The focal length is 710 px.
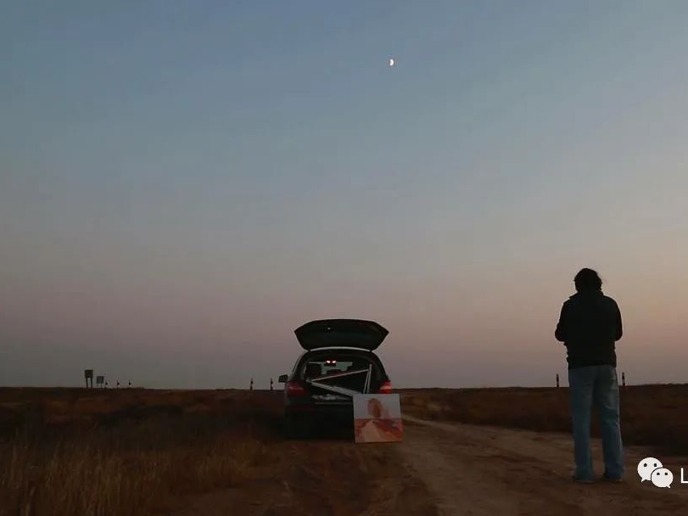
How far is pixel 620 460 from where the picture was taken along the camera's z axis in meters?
7.70

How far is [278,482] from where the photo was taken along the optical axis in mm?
8227

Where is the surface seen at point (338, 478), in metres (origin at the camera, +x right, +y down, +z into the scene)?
(-0.06, 2.67, 8.57)

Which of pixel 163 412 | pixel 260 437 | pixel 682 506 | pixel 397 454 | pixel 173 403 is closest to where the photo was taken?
pixel 682 506

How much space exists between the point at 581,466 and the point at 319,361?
299 inches

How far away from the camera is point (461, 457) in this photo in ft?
35.5

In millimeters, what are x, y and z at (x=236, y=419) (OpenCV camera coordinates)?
(-2819, 4260, 18777)

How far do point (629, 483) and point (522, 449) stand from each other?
4709mm

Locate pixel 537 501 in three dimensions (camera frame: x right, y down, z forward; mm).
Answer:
(1822, 2302, 6549)

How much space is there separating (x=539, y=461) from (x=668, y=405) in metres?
20.7

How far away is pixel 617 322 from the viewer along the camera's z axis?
8.06 m

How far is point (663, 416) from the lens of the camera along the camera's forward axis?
1972 centimetres

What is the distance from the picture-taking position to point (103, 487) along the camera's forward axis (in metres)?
6.05

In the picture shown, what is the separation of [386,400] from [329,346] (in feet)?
8.87

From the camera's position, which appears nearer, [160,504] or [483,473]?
[160,504]

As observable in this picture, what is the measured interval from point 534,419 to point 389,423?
869 cm

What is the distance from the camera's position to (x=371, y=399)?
1346 cm

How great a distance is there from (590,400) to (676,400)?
2938cm

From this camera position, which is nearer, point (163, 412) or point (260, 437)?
point (260, 437)

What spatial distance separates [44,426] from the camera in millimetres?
16990

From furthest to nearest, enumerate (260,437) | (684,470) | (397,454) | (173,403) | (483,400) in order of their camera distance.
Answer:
(483,400)
(173,403)
(260,437)
(397,454)
(684,470)

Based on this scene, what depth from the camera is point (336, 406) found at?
13887 mm

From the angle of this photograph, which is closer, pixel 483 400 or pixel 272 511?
pixel 272 511
